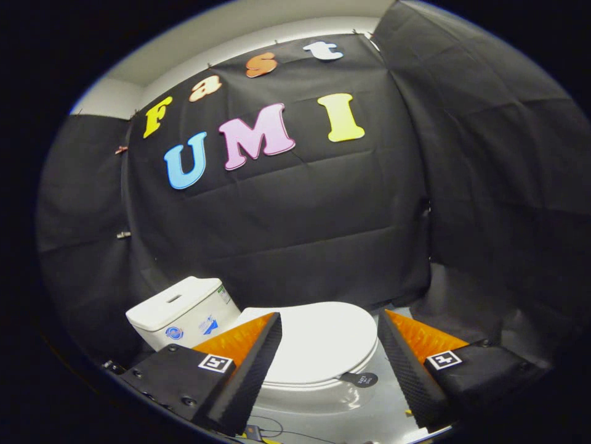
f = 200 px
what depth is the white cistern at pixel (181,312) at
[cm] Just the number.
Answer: 42.5
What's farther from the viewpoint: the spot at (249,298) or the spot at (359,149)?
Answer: spot at (249,298)
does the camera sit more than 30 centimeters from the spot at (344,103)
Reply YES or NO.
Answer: YES
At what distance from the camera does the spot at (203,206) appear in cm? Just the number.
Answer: 93.6
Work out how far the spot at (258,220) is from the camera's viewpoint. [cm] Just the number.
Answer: 88.6
